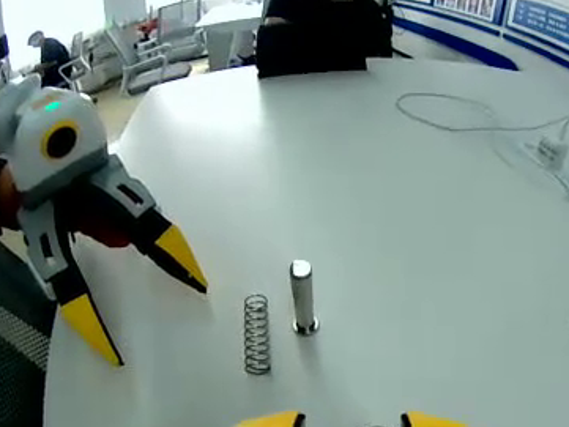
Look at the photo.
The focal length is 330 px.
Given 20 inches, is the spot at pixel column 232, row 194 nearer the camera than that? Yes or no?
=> Yes
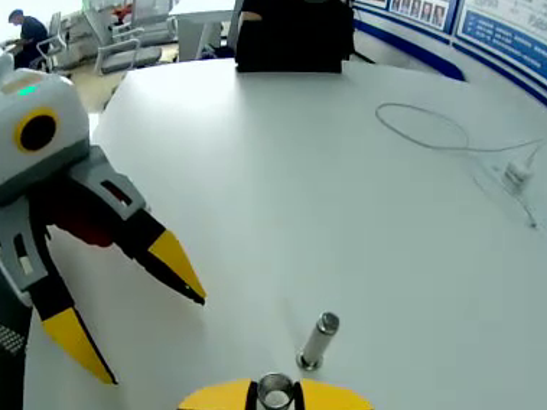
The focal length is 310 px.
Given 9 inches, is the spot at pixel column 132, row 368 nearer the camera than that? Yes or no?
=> Yes
